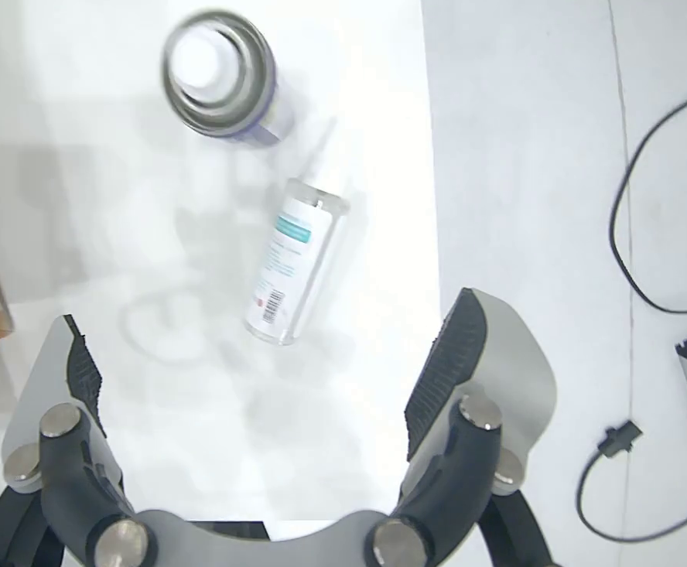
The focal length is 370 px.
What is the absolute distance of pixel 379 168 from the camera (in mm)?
236

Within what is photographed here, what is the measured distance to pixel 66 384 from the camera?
8.0 centimetres

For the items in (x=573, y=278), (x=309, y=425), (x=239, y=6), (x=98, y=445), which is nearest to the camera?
(x=98, y=445)

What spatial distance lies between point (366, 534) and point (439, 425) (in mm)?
30

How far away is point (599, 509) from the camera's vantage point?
94.8 centimetres

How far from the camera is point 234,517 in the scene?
1.038ft

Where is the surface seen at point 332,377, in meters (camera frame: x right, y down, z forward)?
(-0.011, 0.070, 0.280)

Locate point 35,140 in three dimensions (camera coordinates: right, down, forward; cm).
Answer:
(-21.4, -9.9, 22.2)

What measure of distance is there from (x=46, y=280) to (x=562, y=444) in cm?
101.8

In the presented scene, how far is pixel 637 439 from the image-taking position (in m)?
0.90

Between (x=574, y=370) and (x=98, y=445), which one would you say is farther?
(x=574, y=370)

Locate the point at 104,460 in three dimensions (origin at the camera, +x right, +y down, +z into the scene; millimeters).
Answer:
(-49, 37, 70)

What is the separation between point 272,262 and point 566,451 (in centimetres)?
94.3

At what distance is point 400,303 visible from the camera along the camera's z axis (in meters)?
0.27

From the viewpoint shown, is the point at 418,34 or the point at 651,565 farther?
the point at 651,565

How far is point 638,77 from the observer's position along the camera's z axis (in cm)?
70.3

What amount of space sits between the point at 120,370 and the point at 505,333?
0.29 metres

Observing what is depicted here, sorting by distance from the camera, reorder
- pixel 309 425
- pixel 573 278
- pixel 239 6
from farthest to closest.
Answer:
pixel 573 278 → pixel 309 425 → pixel 239 6

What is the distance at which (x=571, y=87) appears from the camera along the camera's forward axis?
706mm

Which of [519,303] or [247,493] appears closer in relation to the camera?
[247,493]

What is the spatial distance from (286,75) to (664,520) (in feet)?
4.19

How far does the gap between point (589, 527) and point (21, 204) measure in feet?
4.12

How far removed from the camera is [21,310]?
261 mm
